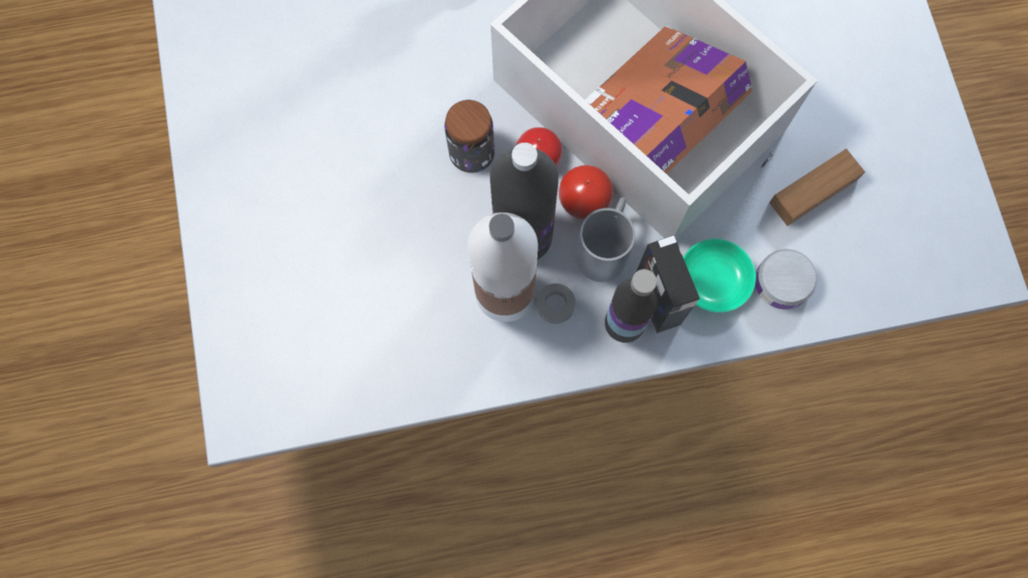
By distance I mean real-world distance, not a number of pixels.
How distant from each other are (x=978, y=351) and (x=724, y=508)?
0.655 m

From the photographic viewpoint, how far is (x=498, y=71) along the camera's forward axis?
4.899 ft

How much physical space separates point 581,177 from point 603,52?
0.253 metres

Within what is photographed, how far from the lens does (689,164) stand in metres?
1.497

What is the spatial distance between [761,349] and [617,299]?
0.890 ft

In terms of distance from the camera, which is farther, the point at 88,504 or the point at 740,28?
the point at 88,504

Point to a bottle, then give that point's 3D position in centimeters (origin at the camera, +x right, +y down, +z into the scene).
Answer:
(632, 307), at (15.4, 2.3, 127.0)

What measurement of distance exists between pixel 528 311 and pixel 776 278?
14.25 inches

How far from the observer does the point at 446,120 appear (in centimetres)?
139.2

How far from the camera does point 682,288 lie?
128.5 centimetres

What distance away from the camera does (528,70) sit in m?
1.391

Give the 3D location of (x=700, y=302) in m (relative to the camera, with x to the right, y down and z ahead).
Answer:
(0.273, 0.019, 1.431)

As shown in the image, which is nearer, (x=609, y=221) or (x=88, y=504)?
(x=609, y=221)

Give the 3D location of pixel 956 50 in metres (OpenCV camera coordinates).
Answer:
(1.039, -0.560, 2.295)

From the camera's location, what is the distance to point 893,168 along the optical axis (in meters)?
1.497

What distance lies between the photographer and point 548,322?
56.59 inches

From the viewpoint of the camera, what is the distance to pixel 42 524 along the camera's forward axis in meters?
2.025

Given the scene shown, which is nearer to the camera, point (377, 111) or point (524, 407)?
point (377, 111)
